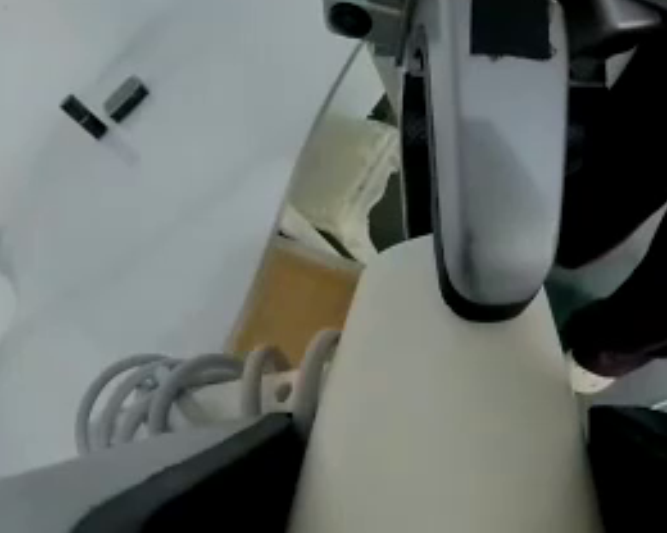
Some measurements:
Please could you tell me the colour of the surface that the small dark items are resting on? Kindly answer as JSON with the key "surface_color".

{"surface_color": "white"}

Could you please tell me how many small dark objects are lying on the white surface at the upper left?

There are two small dark objects lying there.

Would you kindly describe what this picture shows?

A close-up view past grey and black gripper parts and a large off-white tapered object shows a white surface with two small dark items, a coiled pale cable and a brown box-like object beyond the surface's edge.

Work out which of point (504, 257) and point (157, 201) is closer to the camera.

point (504, 257)

